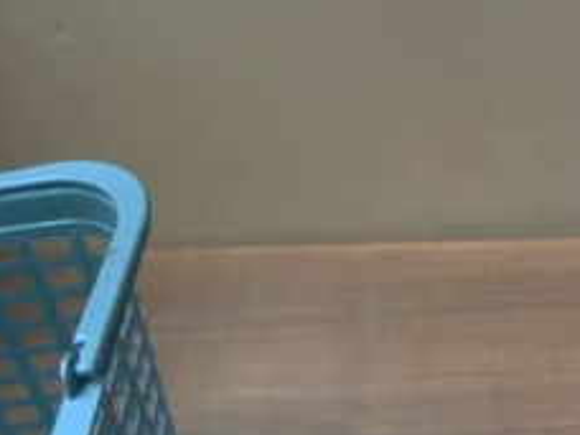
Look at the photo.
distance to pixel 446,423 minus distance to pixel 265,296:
-16.2 centimetres
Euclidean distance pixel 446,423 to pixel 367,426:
6.3 centimetres
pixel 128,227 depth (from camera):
44.7 centimetres
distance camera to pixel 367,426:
65.9 centimetres
